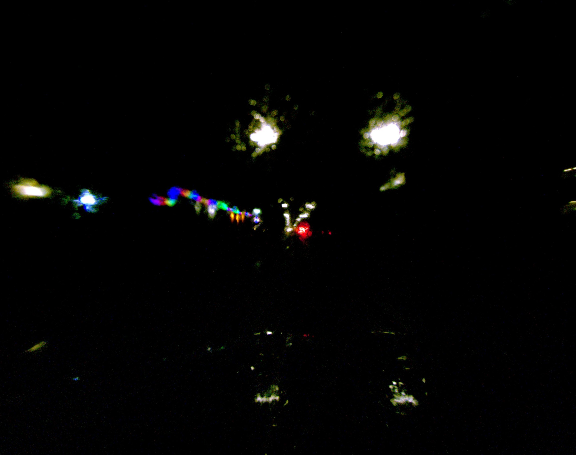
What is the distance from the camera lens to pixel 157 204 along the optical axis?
16.7m

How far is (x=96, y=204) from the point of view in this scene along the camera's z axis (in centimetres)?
2569

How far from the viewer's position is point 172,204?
18.3m

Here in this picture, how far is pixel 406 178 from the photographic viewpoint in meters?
39.6

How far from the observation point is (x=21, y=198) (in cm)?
878

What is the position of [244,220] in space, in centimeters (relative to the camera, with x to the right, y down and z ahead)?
(-982, -202, 4436)

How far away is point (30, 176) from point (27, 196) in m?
1.07

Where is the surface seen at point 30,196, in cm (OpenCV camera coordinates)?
(-1129, -144, 882)

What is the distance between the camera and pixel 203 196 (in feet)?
79.7

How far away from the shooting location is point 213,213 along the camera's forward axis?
2721 cm

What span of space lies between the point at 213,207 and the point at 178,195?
8417 millimetres

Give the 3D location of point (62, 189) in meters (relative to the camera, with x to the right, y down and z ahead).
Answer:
(-11.63, -2.07, 10.39)

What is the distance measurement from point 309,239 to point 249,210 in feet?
80.3

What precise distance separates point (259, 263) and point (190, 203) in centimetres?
1446

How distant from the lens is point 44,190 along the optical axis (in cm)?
980

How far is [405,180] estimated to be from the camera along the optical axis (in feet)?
131
